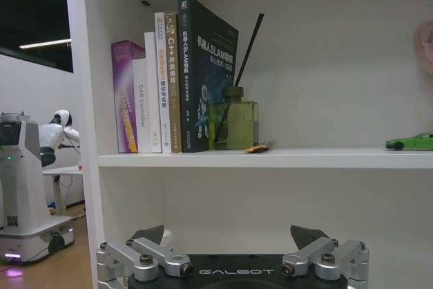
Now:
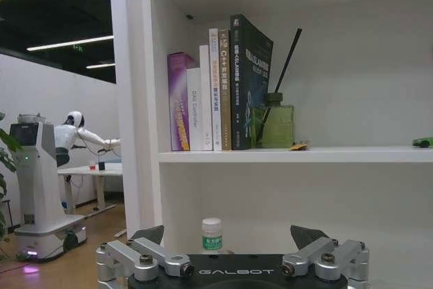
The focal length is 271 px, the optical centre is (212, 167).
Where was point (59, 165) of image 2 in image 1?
[44, 165]
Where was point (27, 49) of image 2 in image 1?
[20, 47]
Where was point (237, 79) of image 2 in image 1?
[186, 71]
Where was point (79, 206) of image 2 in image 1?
[69, 206]
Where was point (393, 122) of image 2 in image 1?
[370, 120]
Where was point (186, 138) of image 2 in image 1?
[134, 139]
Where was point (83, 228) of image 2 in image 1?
[71, 230]
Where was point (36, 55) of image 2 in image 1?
[31, 54]
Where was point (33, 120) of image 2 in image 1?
[16, 119]
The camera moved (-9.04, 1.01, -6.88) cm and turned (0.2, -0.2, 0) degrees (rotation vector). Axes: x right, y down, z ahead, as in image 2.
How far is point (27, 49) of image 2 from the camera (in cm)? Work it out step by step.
Same point in image 1: (20, 47)
Lens distortion: small
Without the rotation = (20, 47) rotated by (-0.2, 0.2, 0) degrees = (22, 48)
Disparity in x = 22 - 27 = -5 px, too small to triangulate
Depth: about 648.1 cm
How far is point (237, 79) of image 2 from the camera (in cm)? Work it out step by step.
Same point in image 1: (186, 71)
Lens distortion: small
Without the rotation = (186, 71) rotated by (-0.2, 0.2, 0) degrees = (187, 72)
Disparity in x = 187 - 237 = -50 px
Pixels from centre = 187 - 212 = -25 px
Depth = (focal length * move right - pixels from centre * move ahead) / disparity = (271 * (-9.04) - (-25) * (-6.88)) / (-50) = (-2449.84 - 172) / (-50) = -2621.84 / (-50) = 52.4 cm
